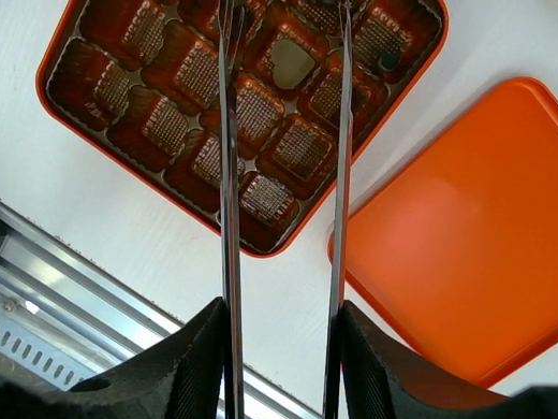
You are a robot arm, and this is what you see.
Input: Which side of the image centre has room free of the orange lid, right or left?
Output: Left
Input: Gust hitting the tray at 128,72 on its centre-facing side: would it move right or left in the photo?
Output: Left
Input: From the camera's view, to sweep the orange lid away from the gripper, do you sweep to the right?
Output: Yes
